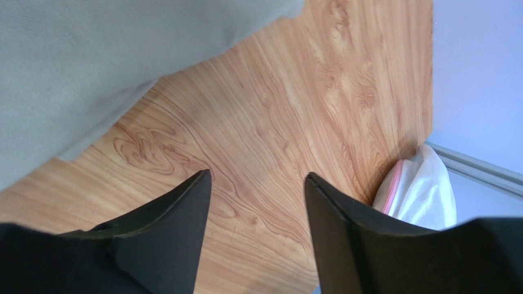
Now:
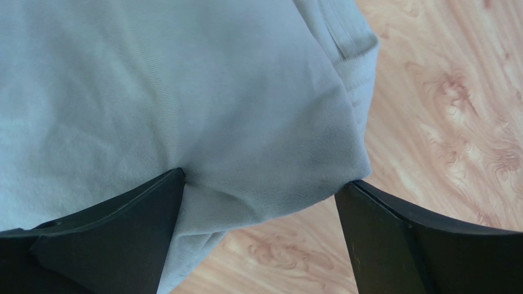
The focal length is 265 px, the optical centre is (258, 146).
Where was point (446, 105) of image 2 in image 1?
[331, 26]
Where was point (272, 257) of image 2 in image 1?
[145, 157]
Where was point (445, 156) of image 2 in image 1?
[325, 79]
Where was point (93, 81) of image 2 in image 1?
out of view
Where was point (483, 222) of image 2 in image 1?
[345, 151]
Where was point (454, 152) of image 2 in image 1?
[332, 78]
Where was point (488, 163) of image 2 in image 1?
[355, 96]
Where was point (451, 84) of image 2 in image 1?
[337, 5]
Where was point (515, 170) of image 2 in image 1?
[370, 107]
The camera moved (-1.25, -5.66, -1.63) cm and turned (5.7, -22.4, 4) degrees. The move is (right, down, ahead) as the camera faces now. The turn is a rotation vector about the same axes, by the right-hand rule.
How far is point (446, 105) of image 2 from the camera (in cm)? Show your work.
Match in image 1: (331, 26)
Lens distortion: small
Corrected for the turn = (331, 26) rotated by (-5.7, 22.4, -4) degrees = (446, 27)
Disparity in y = 27 - 105 = -78 px
Pixels from centre = 27 - 146 = -119 px
Depth = (focal length · move down - pixels from centre · move ahead) / disparity = (265 · (-5.66) - (-119) · (-1.63)) / (-78) = (-1499.9 - 193.97) / (-78) = -1693.87 / (-78) = 21.7 cm
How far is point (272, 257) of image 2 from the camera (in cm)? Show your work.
Match in image 1: (145, 157)
Lens distortion: small
Corrected for the turn = (145, 157) rotated by (-5.7, 22.4, -4) degrees = (256, 186)
Disparity in y = 186 - 257 = -71 px
Pixels from centre = 186 - 146 = 40 px
Depth = (focal length · move down - pixels from centre · move ahead) / disparity = (265 · (-5.66) - 40 · (-1.63)) / (-71) = (-1499.9 - (-65.2)) / (-71) = -1434.7 / (-71) = 20.2 cm
